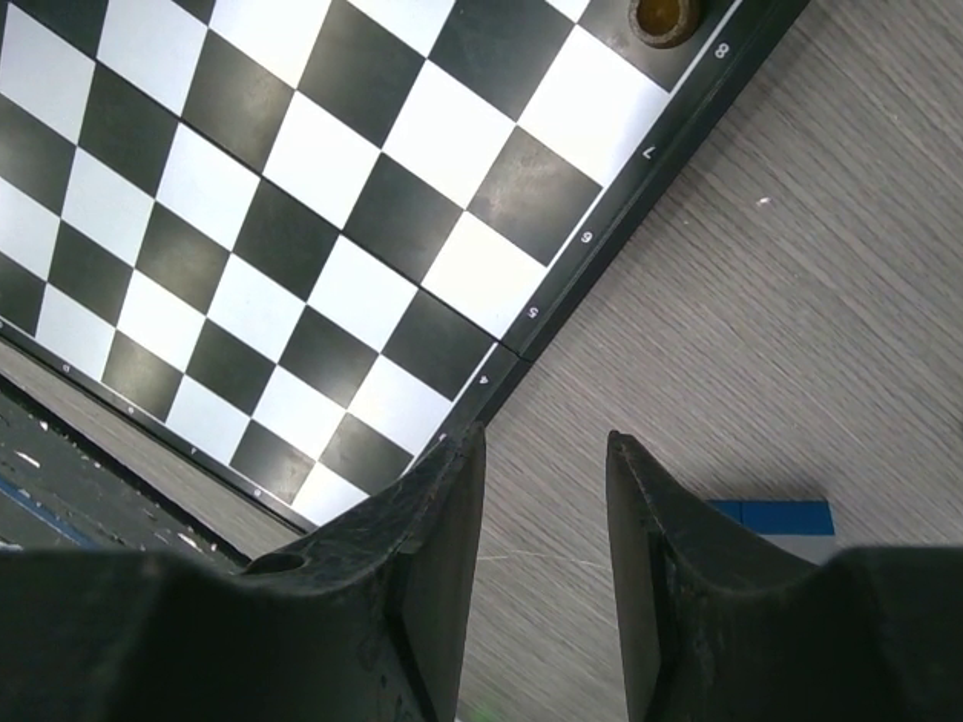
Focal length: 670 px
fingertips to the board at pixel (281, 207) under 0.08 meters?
no
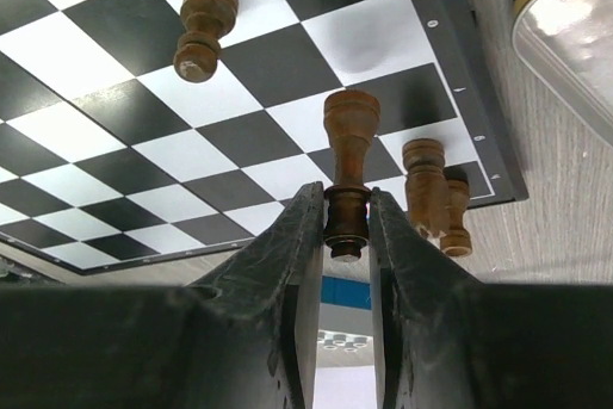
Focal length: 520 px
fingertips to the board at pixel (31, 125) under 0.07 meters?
no
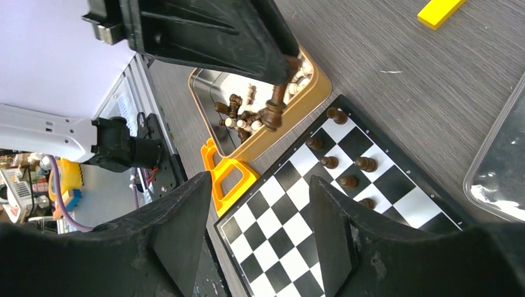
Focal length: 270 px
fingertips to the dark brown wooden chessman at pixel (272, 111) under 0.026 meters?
no
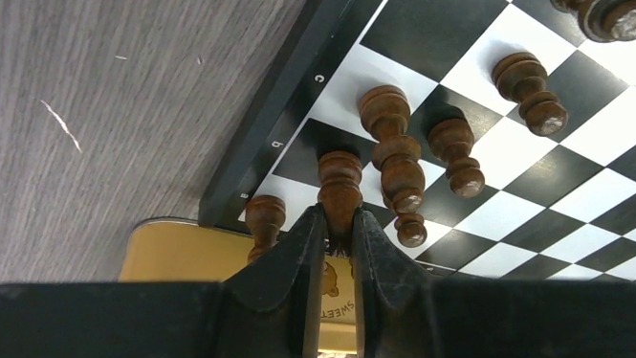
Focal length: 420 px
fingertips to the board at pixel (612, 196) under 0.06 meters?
no
